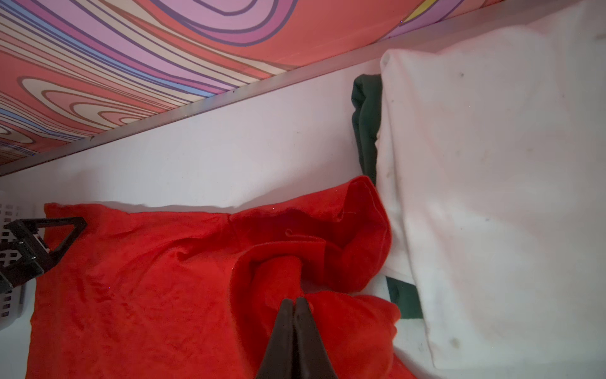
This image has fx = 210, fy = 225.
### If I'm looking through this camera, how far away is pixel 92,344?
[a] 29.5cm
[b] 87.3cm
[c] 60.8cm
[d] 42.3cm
[a]

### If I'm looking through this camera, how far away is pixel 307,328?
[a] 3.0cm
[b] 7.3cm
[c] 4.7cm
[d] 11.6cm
[b]

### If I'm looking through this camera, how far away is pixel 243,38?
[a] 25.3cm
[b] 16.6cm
[a]

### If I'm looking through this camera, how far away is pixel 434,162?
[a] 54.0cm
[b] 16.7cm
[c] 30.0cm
[b]

